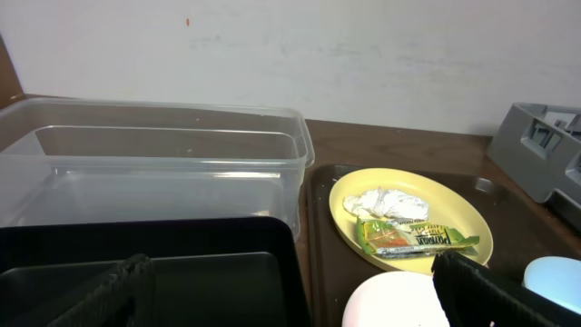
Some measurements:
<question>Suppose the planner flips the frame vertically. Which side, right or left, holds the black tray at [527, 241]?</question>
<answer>right</answer>
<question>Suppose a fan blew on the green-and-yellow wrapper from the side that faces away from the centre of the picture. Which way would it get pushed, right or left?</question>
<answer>left</answer>
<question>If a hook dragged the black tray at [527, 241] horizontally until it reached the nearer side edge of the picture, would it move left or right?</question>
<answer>right</answer>
